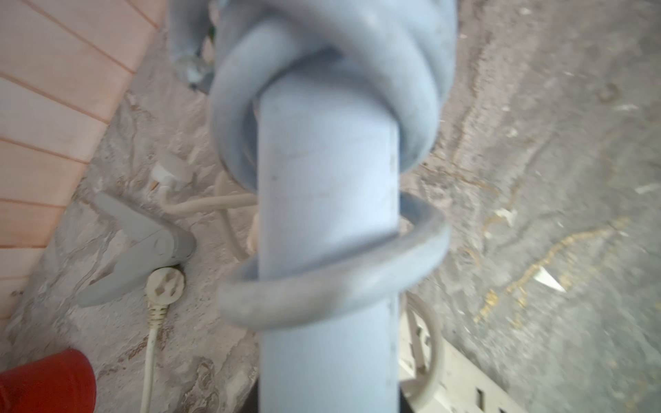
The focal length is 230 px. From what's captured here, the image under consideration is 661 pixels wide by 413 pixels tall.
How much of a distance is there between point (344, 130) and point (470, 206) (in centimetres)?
16.8

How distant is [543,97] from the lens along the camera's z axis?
0.176 m

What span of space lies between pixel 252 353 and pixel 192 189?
169 mm

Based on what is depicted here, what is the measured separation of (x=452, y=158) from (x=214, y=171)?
22.9cm

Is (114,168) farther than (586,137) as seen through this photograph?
Yes

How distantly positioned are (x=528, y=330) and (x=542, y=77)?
17.6 centimetres

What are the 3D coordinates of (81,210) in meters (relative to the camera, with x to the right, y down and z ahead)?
(-0.312, -0.001, 0.296)

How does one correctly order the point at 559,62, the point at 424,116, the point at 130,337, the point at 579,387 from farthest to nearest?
the point at 130,337
the point at 559,62
the point at 579,387
the point at 424,116

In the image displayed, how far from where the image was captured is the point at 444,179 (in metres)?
0.187

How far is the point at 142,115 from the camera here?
0.285m

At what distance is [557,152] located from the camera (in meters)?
0.170

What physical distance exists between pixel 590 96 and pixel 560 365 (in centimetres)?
17.9

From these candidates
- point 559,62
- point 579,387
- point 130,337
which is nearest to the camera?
point 579,387

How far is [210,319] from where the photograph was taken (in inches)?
9.01

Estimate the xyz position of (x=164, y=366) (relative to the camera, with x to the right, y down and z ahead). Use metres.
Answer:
(-0.164, 0.149, 0.237)

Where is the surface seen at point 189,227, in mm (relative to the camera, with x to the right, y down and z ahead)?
(-145, 16, 248)

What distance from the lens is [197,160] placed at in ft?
0.837

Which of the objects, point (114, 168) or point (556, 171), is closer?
point (556, 171)

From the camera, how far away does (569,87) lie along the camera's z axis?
0.172 metres

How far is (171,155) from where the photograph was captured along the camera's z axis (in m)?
0.265

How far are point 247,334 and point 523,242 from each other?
23.9cm

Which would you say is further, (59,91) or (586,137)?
(59,91)

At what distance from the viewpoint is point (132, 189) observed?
27.5cm
